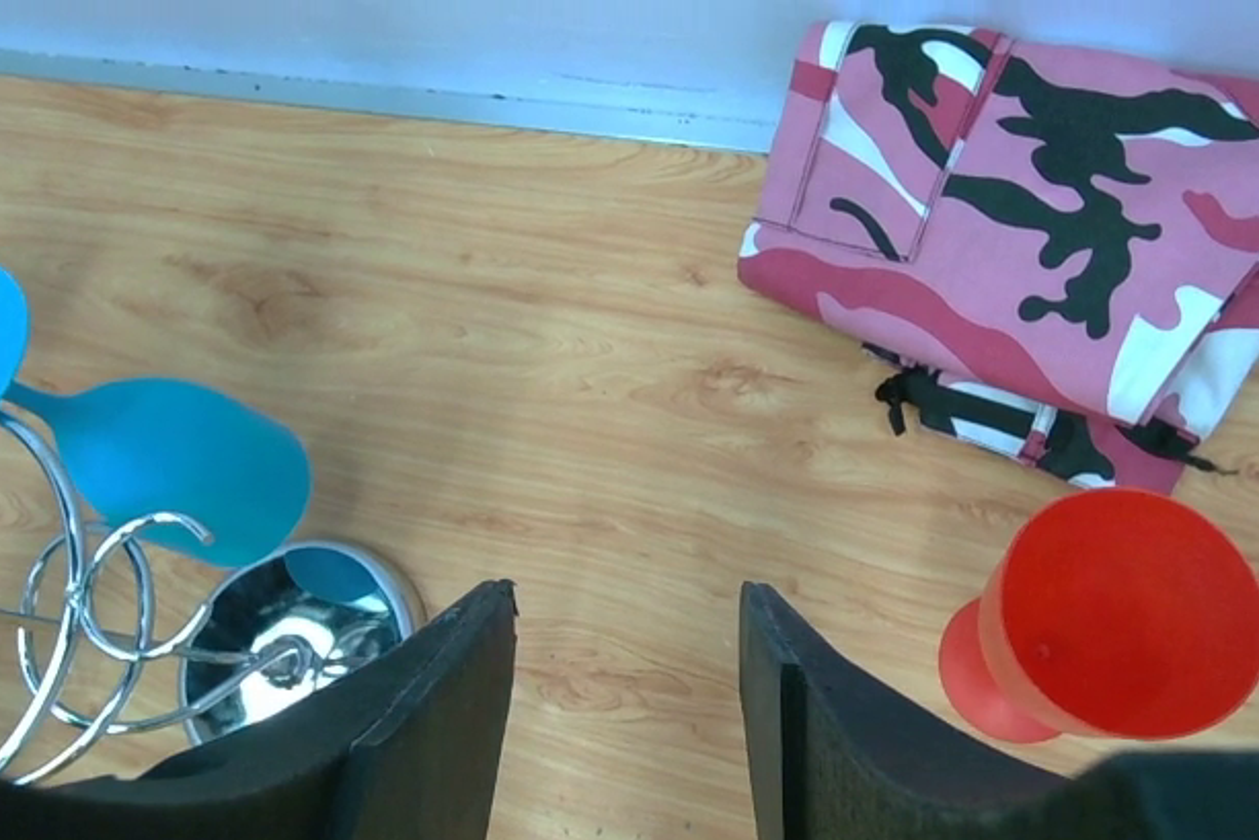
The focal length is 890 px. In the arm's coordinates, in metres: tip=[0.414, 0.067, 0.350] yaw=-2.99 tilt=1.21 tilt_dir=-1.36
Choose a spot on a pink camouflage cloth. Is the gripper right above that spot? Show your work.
Pink camouflage cloth: pixel (1056, 214)
Going straight down, the gripper lands at: (744, 737)
Gap right in the image: about 0.160 m
Gap up in the image: about 0.231 m
Image right, in the arm's axes = (cos(yaw), sin(yaw)) = (cos(-2.99), sin(-2.99)) = (-0.989, -0.151)
Image up, in the arm's axes = (-sin(yaw), cos(yaw)) = (0.151, -0.989)
Move = gap right * image right + gap up * image up = 0.160 * (-0.989, -0.151) + 0.231 * (0.151, -0.989) = (-0.123, -0.253) m
Goal = tip + move = (0.414, 0.067) + (-0.123, -0.253) = (0.291, -0.186) m
Distance to move = sqrt((-0.123)^2 + (-0.253)^2) = 0.281 m
Lined up (within 0.02 m)? 0.281 >= 0.02, so no
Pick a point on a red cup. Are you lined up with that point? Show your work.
Red cup: pixel (1105, 645)
Going straight down, the gripper lands at: (744, 737)
Gap right in the image: about 0.153 m
Gap up in the image: about 0.029 m
Image right, in the arm's axes = (cos(yaw), sin(yaw)) = (cos(-2.99), sin(-2.99)) = (-0.989, -0.151)
Image up, in the arm's axes = (-sin(yaw), cos(yaw)) = (0.151, -0.989)
Move = gap right * image right + gap up * image up = 0.153 * (-0.989, -0.151) + 0.029 * (0.151, -0.989) = (-0.147, -0.052) m
Goal = tip + move = (0.414, 0.067) + (-0.147, -0.052) = (0.267, 0.015) m
Distance to move = sqrt((-0.147)^2 + (-0.052)^2) = 0.156 m
Lined up (within 0.02 m)? 0.156 >= 0.02, so no
